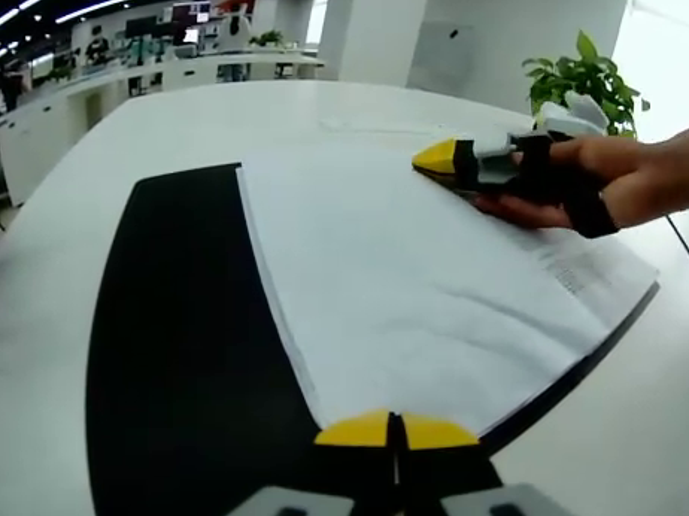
> Tell me the distance from the viewpoint to the spot at pixel (x=448, y=354). Answer in millimeters.
roughly 143 millimetres
> Let me know the depth of the spot at pixel (x=607, y=70). Answer in millimeters.
roughly 530 millimetres
> Of the two, the spot at pixel (x=288, y=466) and the spot at pixel (x=415, y=12), which is closest to the camera?
the spot at pixel (x=288, y=466)
> Which is closer to the camera if you compare the spot at pixel (x=592, y=458) and the spot at pixel (x=577, y=64)?
the spot at pixel (x=592, y=458)
